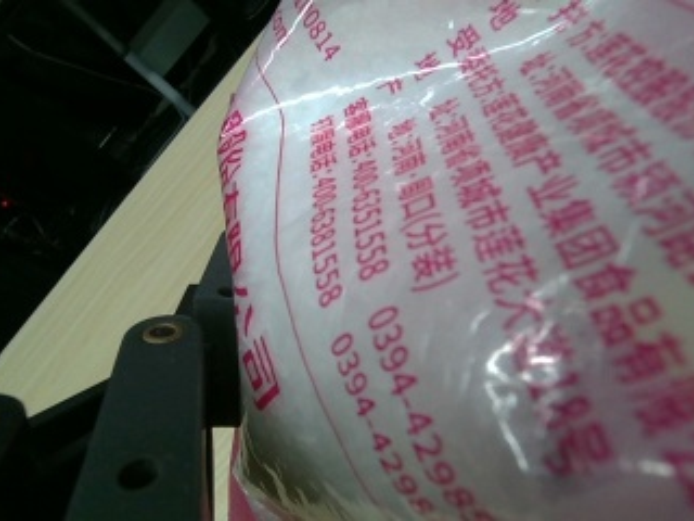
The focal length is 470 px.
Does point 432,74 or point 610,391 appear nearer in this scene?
point 610,391

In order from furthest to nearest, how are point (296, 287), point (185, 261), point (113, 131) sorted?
point (113, 131)
point (185, 261)
point (296, 287)

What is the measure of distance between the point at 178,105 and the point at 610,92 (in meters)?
1.673

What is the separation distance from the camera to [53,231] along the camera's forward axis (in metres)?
1.701

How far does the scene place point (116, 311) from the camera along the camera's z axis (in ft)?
1.209

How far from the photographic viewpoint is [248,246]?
0.084 metres

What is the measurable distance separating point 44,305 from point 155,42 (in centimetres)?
123.8

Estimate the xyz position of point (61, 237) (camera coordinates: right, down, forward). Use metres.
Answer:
(-1.093, -0.088, 1.706)

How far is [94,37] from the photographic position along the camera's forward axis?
1.346 meters

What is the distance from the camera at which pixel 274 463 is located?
7.8 cm

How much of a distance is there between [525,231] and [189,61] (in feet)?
6.105

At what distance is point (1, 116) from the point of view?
1309 millimetres

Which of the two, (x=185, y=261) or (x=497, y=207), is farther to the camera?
(x=185, y=261)

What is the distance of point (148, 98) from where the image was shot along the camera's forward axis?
175.2cm

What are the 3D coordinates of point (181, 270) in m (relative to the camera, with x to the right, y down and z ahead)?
(-0.126, 0.007, 0.347)

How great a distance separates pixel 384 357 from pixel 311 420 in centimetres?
1.6

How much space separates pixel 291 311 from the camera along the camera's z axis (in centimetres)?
7.3

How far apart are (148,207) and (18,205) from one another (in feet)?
5.408

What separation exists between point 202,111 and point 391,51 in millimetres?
399

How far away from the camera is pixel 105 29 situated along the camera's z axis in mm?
1321

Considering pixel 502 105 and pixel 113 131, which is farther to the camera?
pixel 113 131

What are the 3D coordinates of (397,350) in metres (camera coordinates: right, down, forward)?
(0.007, 0.012, 0.063)

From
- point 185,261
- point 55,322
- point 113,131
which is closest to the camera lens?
point 185,261
